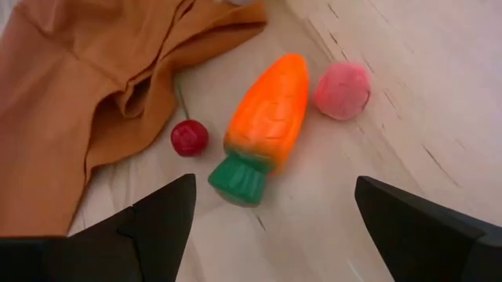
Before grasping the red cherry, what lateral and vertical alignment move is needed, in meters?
0.048 m left, then 0.002 m up.
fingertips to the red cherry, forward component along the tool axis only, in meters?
Around 0.058 m.
